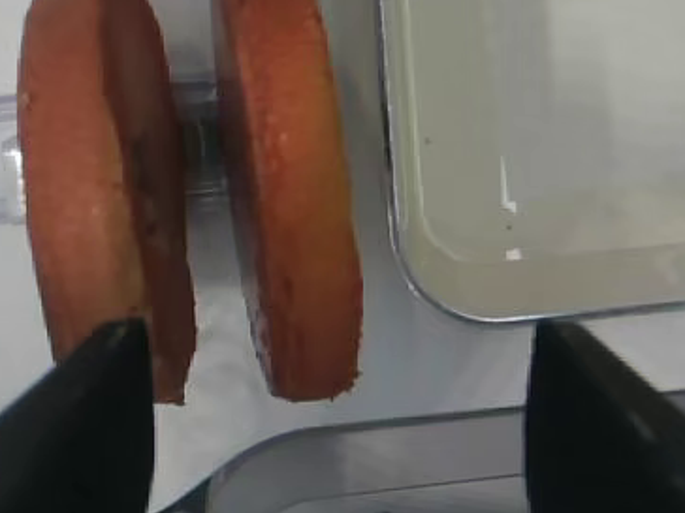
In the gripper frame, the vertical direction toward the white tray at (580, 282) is down.
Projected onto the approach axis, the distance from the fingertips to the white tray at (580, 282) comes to 0.120 m.
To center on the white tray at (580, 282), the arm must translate right.
